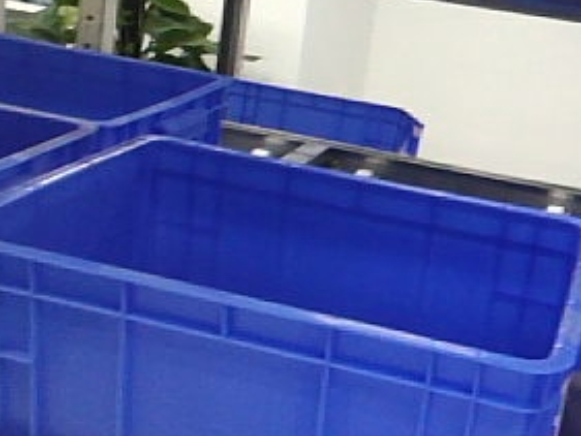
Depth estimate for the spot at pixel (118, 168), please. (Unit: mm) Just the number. 907
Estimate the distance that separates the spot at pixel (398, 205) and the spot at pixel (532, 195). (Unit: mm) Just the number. 695
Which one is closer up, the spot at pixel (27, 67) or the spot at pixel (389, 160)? spot at pixel (27, 67)
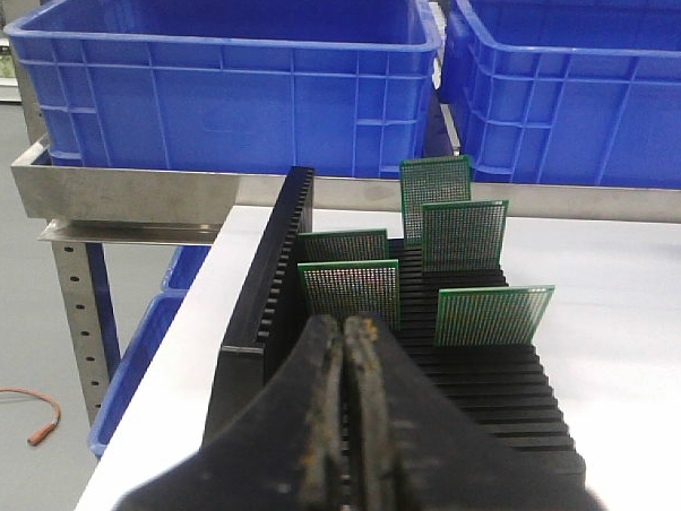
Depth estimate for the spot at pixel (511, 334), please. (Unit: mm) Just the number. 345
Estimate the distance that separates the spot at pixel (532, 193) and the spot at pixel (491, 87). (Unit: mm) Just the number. 129
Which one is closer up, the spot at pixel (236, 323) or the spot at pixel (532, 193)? spot at pixel (236, 323)
